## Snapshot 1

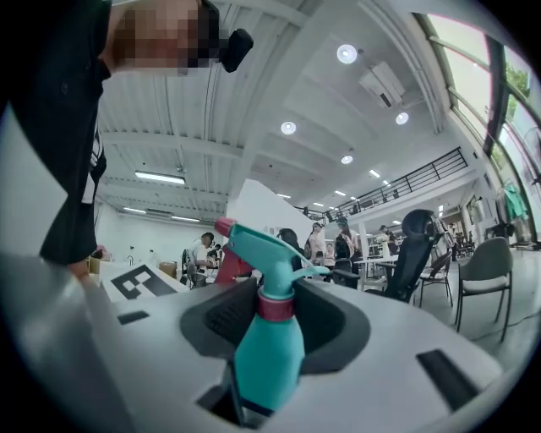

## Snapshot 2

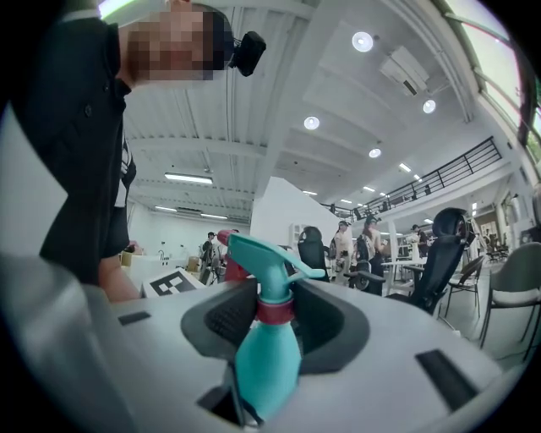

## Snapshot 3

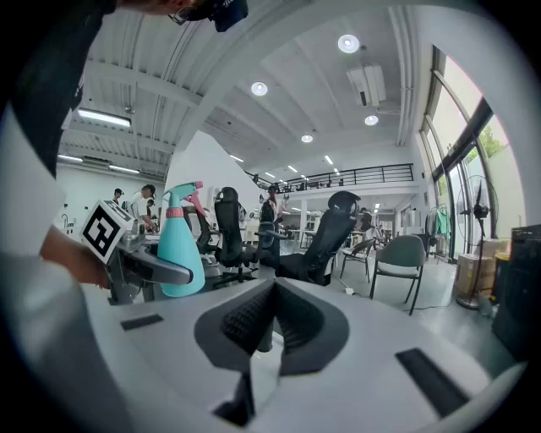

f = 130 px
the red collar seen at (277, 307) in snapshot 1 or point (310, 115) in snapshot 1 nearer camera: The red collar seen at (277, 307) in snapshot 1
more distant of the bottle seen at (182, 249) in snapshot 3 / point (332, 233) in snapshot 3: Point (332, 233) in snapshot 3
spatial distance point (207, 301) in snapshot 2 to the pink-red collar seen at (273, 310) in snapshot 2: 56 millimeters
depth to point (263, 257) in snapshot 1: 102 millimeters
